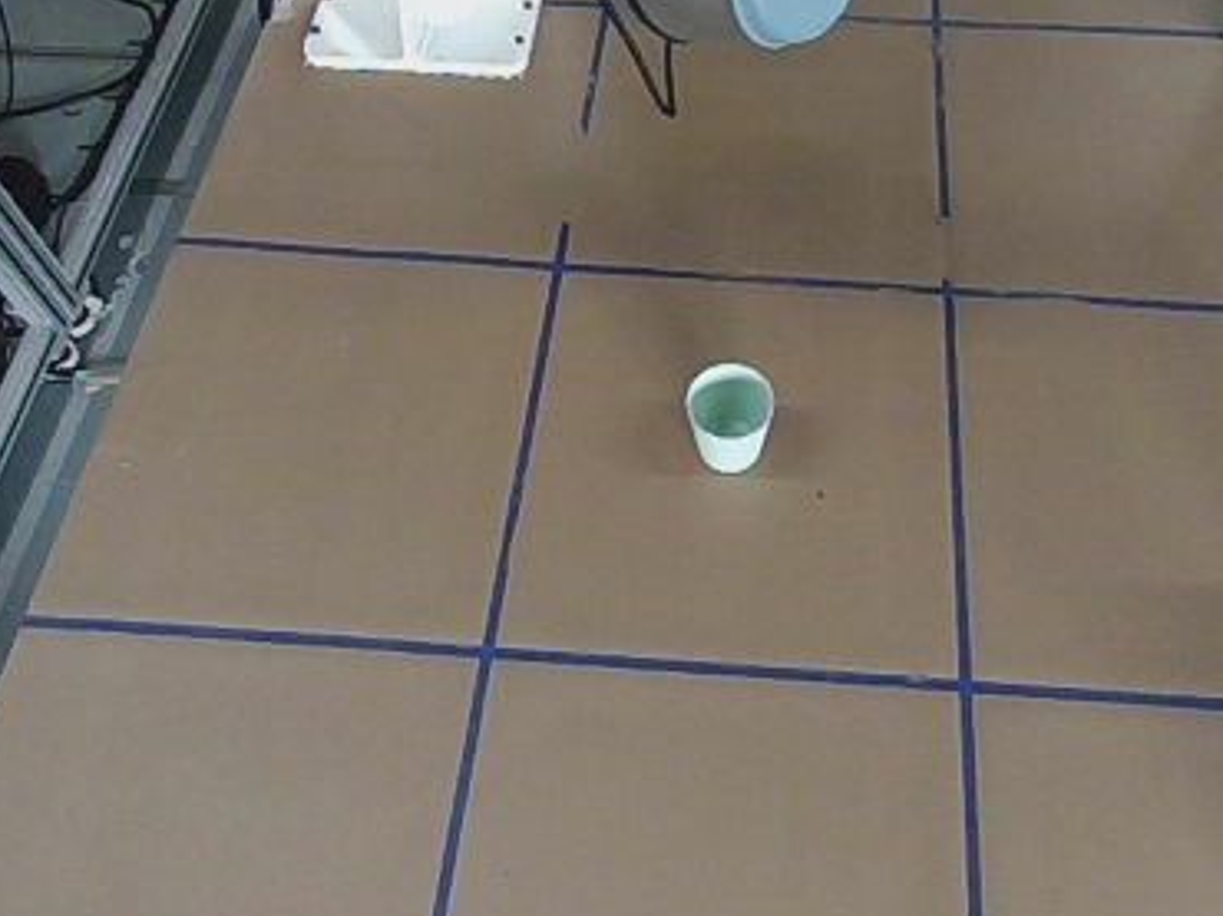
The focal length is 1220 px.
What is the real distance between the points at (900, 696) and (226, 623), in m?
0.571
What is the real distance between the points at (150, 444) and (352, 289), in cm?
23.8
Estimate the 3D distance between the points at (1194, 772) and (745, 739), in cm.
35.7
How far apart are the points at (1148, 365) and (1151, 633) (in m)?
0.274
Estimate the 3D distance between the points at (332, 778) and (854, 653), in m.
0.431
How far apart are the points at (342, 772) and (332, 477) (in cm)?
26.5
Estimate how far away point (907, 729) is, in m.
0.986
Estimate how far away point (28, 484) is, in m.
2.049
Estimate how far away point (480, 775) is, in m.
0.965
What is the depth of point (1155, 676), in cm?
101.0
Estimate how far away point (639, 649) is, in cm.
102.3
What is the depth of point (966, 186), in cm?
131.6
